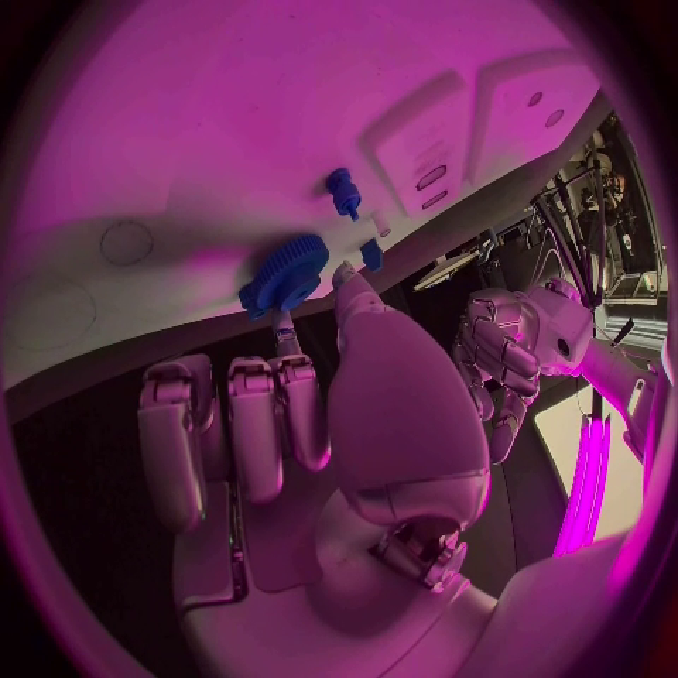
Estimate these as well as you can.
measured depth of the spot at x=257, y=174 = 6.2 cm
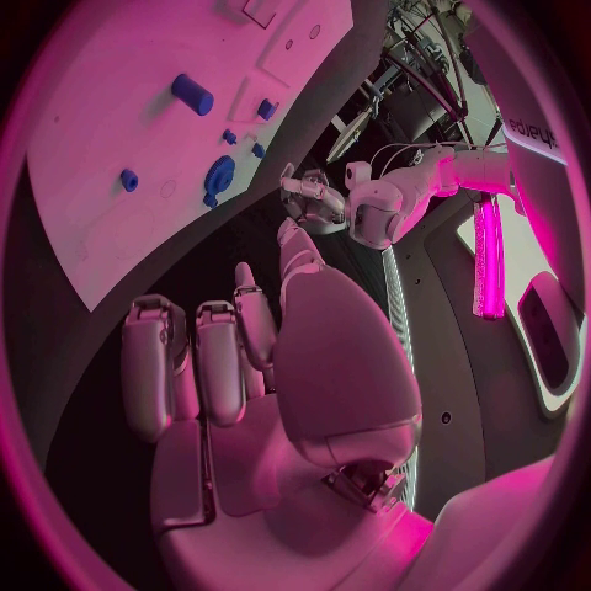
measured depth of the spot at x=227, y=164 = 22.1 cm
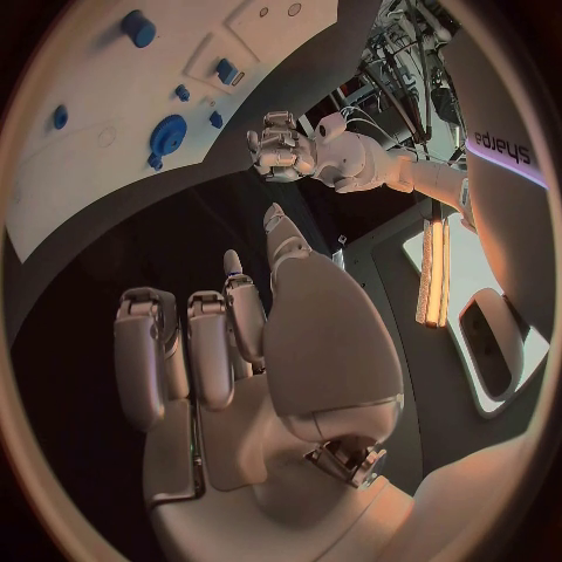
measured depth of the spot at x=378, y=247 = 214.2 cm
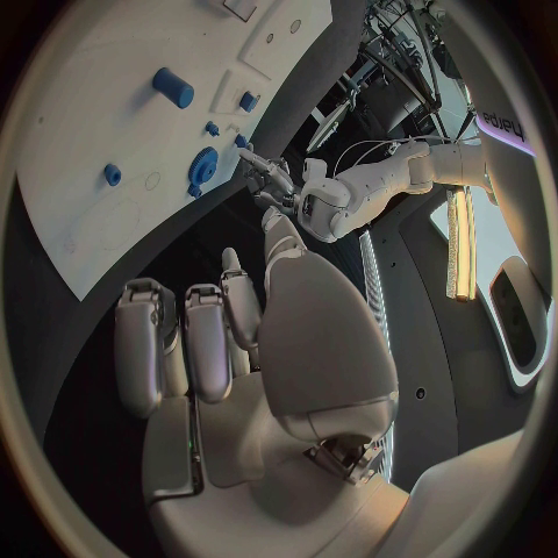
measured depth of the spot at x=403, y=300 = 132.8 cm
